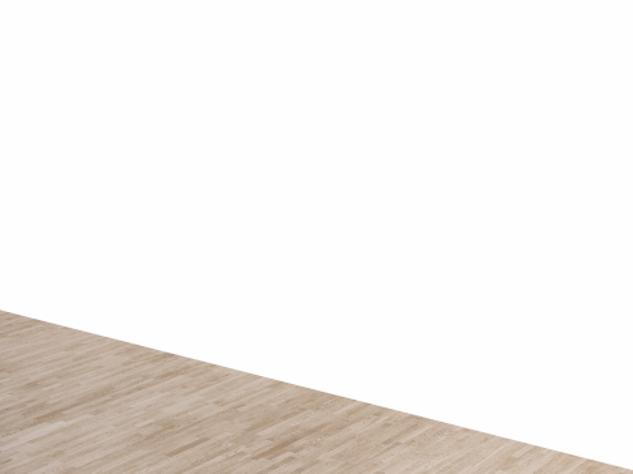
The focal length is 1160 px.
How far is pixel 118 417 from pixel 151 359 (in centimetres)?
67

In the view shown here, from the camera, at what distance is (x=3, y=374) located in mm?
4747

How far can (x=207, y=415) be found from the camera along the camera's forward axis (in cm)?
424

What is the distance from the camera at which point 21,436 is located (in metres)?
4.07

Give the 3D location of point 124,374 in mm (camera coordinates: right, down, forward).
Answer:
(-779, 559, 4720)

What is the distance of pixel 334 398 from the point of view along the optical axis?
4.40 m

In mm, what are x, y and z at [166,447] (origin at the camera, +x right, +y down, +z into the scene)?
(-511, 720, 3962)

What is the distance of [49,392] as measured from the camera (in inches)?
178

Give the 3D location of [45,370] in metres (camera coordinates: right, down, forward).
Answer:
(-1.12, 0.55, 4.79)

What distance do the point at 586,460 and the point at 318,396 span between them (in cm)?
109

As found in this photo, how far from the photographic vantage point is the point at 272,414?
4.24 metres

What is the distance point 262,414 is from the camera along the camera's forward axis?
4247mm

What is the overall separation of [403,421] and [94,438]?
1093mm

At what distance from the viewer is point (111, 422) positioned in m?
4.19

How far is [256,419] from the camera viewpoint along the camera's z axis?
13.8ft

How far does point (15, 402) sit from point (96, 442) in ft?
1.83
